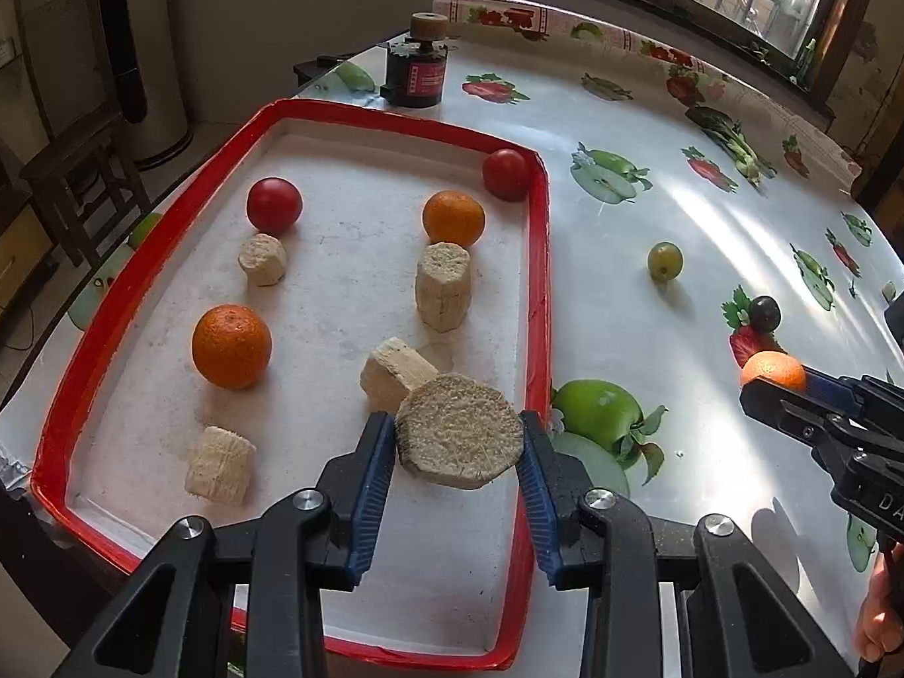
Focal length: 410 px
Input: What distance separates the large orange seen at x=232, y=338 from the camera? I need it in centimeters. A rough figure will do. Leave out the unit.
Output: 15
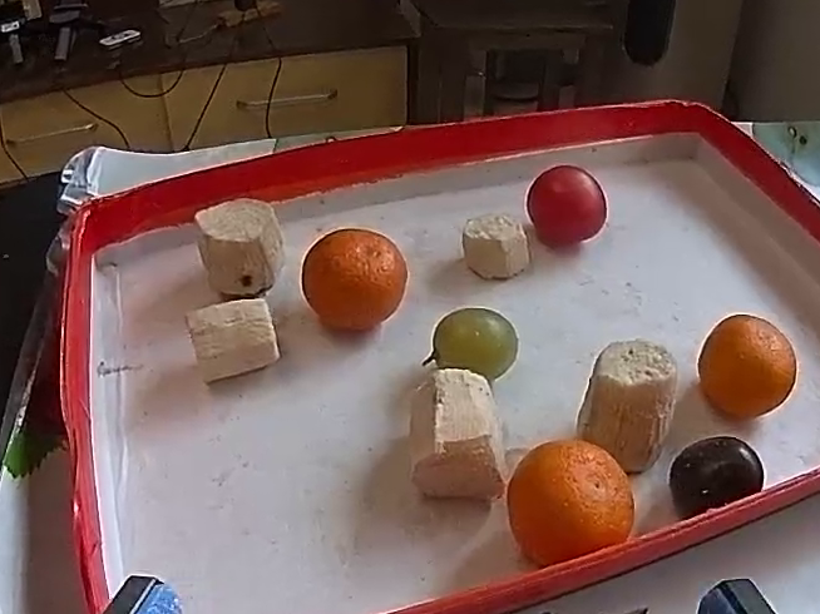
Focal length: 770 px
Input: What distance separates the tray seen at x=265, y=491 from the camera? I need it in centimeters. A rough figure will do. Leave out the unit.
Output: 23
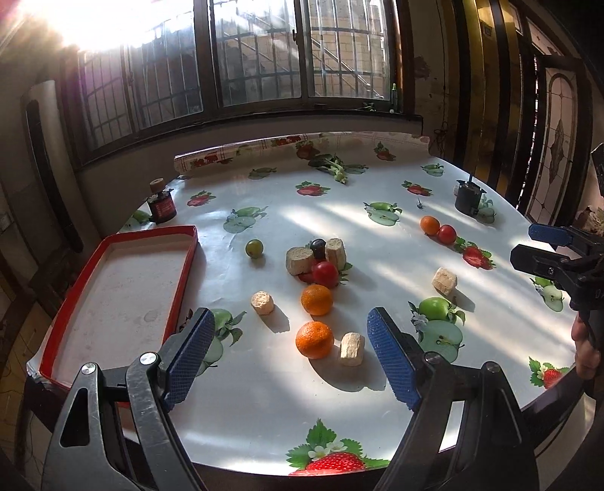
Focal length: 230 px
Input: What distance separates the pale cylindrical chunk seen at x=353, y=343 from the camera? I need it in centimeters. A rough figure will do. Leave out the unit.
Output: 20
